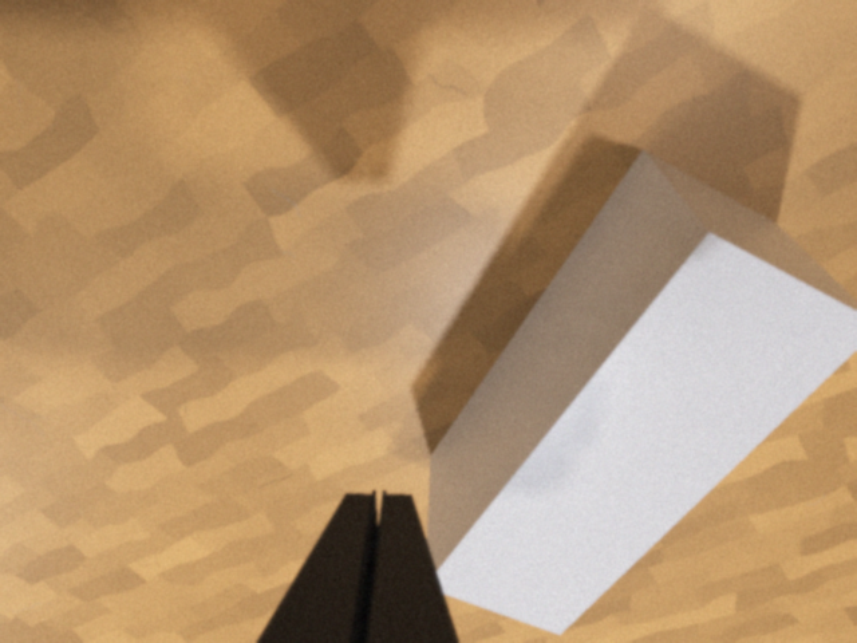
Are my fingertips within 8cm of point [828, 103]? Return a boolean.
false
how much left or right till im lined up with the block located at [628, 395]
Close to 4.7cm to the right.
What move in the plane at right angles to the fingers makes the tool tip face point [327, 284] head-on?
Move 2.0cm to the left and 0.9cm up.
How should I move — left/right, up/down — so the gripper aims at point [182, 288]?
Just 5.8cm to the left and 0.7cm up.
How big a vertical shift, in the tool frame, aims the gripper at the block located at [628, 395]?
I'd say 1.0cm up.
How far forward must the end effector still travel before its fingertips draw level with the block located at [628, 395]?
Approx. 2.4cm.
